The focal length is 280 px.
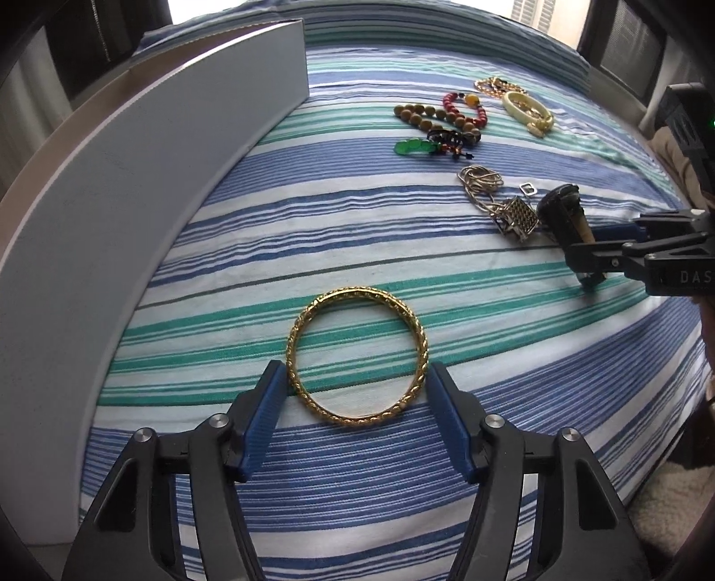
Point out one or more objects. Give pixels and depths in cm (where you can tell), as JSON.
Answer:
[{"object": "gold patterned bangle", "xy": [358, 416]}, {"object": "tall grey box wall", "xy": [157, 179], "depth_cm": 12.5}]

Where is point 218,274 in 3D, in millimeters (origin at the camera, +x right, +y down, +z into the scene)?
(-81, -14, 151)

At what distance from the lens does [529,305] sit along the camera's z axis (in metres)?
0.142

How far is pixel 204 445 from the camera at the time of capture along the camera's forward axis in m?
0.064

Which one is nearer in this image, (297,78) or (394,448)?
(394,448)

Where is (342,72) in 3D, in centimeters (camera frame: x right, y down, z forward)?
(-1.6, -30.5, 28.3)

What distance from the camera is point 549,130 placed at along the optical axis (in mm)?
239

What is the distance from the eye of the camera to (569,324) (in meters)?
0.136

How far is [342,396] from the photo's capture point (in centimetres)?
12.4

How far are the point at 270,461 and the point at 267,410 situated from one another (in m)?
0.042

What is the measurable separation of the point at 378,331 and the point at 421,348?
23 mm

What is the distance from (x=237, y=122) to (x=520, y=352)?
0.249 m

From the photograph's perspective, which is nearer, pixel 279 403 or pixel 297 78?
pixel 279 403

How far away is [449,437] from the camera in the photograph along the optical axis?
8.4 cm

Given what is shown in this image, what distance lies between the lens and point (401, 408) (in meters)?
0.119

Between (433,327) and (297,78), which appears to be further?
(297,78)

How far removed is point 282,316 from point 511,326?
126 mm

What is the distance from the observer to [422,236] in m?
0.161
